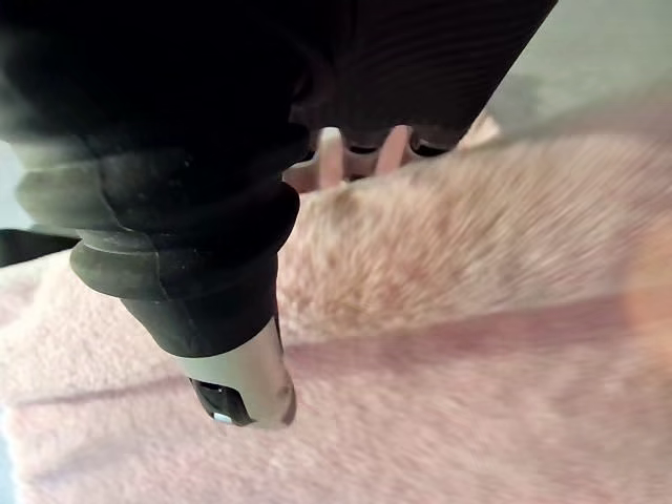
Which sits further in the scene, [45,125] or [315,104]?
[315,104]

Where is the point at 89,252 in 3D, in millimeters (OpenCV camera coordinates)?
(-47, -3, 63)

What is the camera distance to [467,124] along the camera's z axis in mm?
90

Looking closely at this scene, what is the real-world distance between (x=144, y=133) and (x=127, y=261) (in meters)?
0.028

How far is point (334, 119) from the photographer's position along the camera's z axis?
81mm

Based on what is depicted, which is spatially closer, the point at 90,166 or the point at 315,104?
the point at 90,166

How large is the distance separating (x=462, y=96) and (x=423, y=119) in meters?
0.010

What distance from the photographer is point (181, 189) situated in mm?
53

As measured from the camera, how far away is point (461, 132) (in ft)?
0.311

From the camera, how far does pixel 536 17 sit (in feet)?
0.197

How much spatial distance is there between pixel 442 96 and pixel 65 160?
77 mm

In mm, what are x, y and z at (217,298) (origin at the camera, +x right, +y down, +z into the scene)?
(-25, 7, 71)

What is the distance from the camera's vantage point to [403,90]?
0.237 feet

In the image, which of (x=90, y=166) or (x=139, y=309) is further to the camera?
(x=139, y=309)

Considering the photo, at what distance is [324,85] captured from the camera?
6.6 centimetres

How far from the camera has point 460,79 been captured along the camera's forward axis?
0.231 feet
